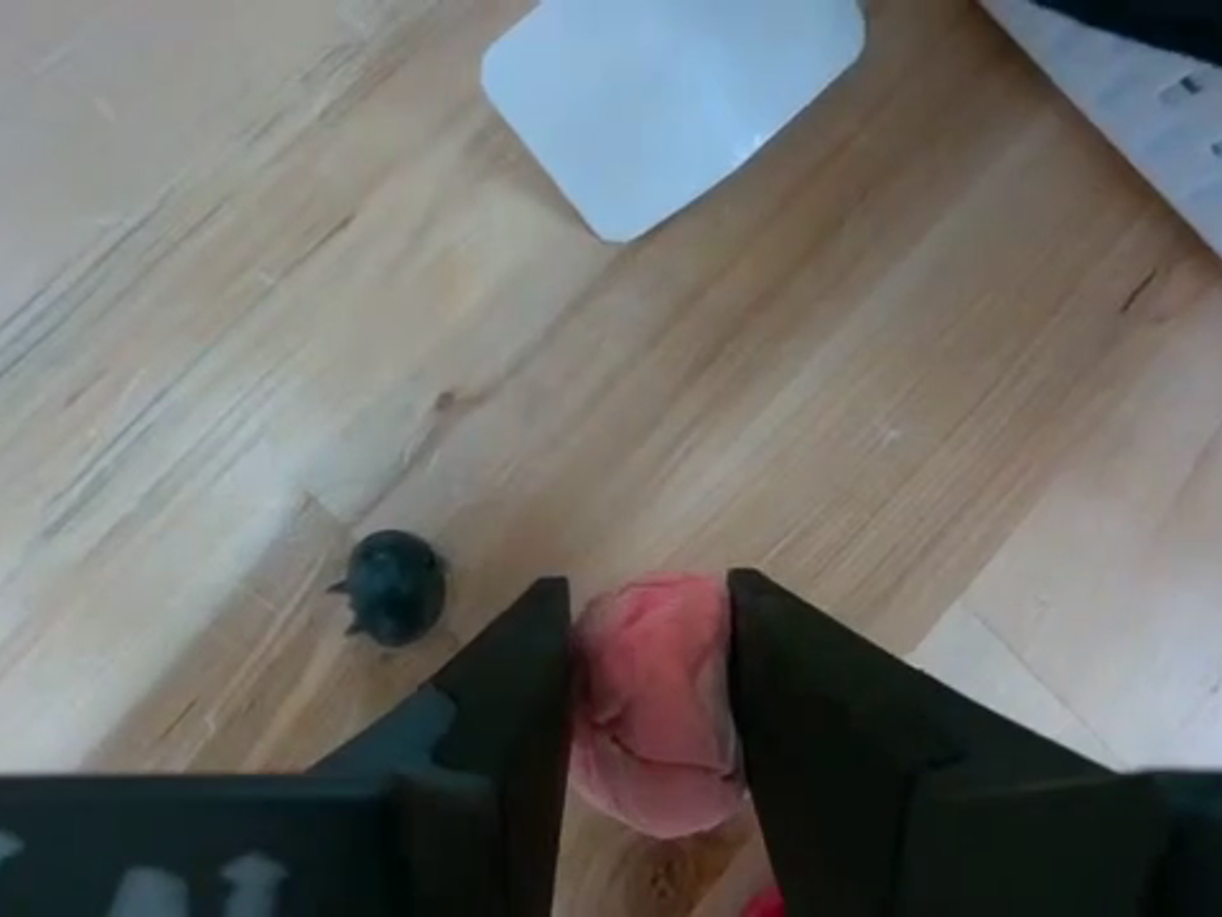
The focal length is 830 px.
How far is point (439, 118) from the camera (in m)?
0.13
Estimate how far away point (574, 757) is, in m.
0.10
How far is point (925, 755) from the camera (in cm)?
6.1
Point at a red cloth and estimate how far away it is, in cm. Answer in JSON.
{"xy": [653, 724], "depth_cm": 10.0}
